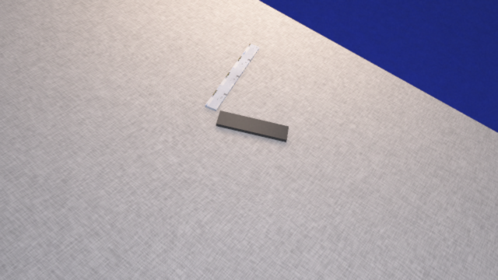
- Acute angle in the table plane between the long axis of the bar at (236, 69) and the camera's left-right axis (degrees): 68
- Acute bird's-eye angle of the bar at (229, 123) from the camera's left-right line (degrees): 10
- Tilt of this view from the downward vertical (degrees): 41
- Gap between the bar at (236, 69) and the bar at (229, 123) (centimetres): 0.7
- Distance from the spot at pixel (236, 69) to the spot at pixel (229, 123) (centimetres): 14.4
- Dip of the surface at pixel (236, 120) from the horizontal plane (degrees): 0
